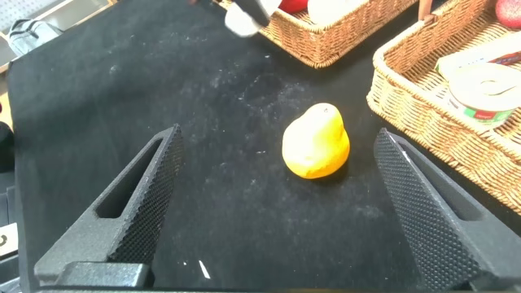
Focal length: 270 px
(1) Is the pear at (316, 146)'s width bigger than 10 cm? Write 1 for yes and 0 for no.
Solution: 0
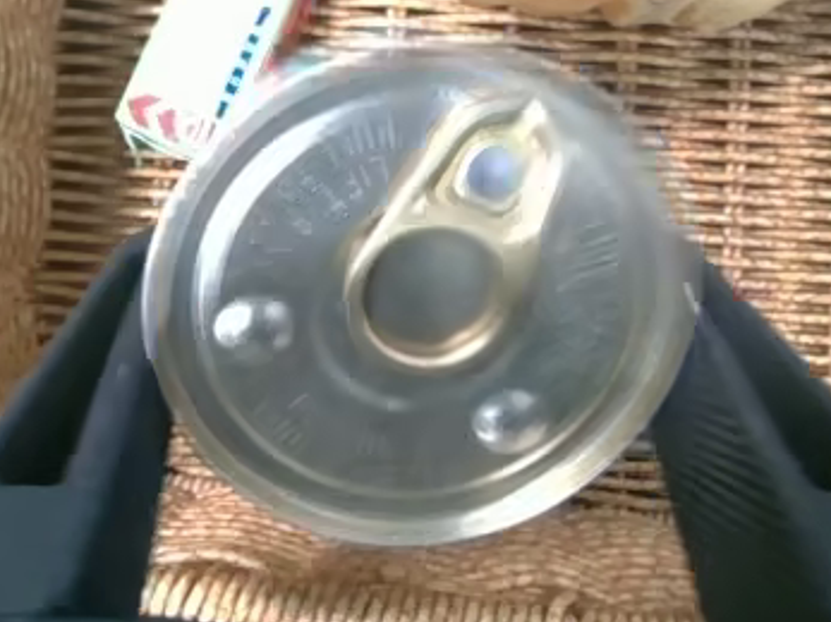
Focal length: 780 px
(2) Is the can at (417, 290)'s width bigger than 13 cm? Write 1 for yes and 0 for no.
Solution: 0
